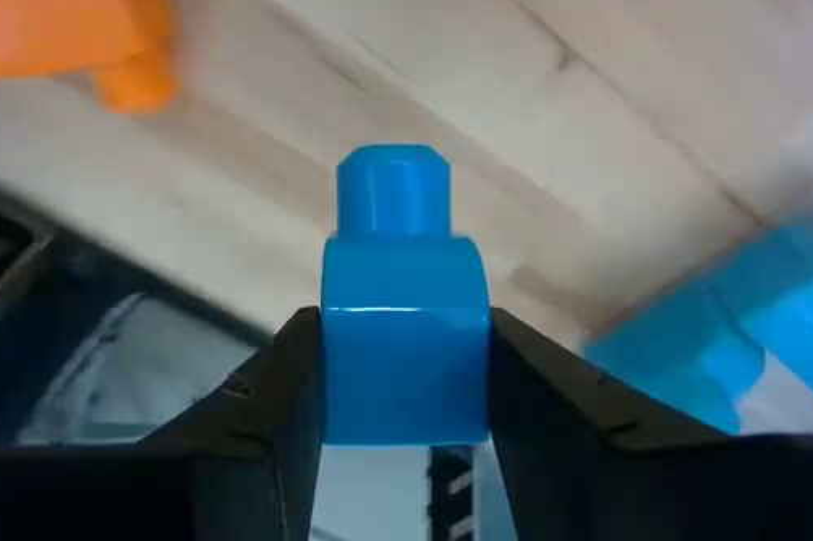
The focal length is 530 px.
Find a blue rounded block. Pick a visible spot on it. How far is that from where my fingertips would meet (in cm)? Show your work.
Where the fingertips would meet: pixel (414, 335), depth ~ 10.9 cm
Blue rounded block: pixel (405, 303), depth ~ 9.3 cm
Forward = object depth - fingertip depth = 9.3 - 10.9 = -1.6 cm
Right of the fingertips ~ -0.3 cm
Down from the fingertips ~ -0.8 cm
Total distance = sqrt(forward**2 + right**2 + down**2) = sqrt((-1.6)**2 + (-0.3)**2 + (-0.8)**2) = 1.8 cm
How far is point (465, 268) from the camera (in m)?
0.10
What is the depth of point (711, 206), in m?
0.20
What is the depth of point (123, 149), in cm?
21.4
